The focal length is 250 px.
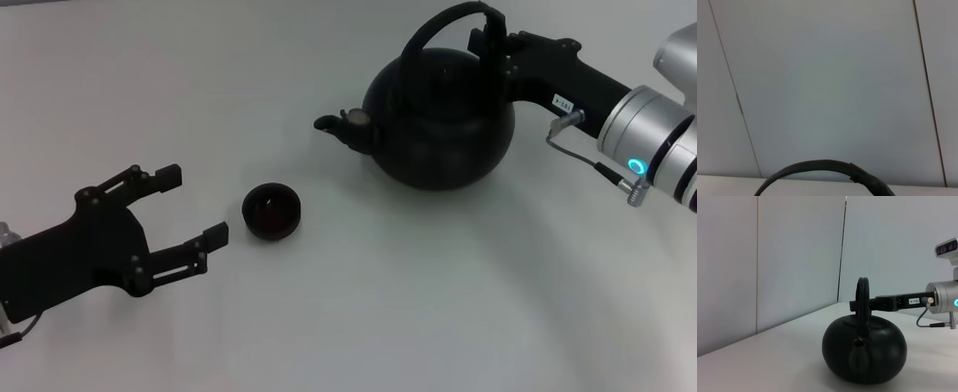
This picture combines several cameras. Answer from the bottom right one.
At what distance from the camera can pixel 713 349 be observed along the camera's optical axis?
49.6cm

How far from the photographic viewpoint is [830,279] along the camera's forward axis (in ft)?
2.84

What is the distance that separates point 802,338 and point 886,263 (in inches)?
16.66

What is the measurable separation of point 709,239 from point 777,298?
23.5 centimetres

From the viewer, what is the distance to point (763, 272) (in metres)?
0.57

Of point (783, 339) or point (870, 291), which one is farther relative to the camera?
point (870, 291)

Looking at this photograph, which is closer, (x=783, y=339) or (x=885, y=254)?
(x=783, y=339)

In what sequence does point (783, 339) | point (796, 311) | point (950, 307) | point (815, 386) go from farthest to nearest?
point (796, 311) > point (783, 339) > point (950, 307) > point (815, 386)

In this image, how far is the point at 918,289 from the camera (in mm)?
796

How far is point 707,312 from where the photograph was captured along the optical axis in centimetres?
46.8

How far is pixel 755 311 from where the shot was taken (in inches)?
22.68

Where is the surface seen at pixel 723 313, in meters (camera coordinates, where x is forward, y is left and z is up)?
(0.499, 0.202, -0.037)

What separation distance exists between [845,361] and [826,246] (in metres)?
0.50

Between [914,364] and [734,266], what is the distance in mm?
399

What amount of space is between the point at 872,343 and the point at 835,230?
55.7 centimetres

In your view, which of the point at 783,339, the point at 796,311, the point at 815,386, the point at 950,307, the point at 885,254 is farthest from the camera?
the point at 885,254

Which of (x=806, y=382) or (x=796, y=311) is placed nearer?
(x=806, y=382)

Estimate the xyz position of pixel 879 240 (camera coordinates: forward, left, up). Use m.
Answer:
(0.830, -0.181, 0.182)

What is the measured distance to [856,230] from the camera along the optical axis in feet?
2.83

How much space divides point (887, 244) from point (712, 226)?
21.80 inches

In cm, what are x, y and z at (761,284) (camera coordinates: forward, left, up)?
(57.4, 14.6, 2.3)

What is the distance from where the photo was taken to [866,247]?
0.86m

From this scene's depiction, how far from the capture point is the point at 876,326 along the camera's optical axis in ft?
1.23
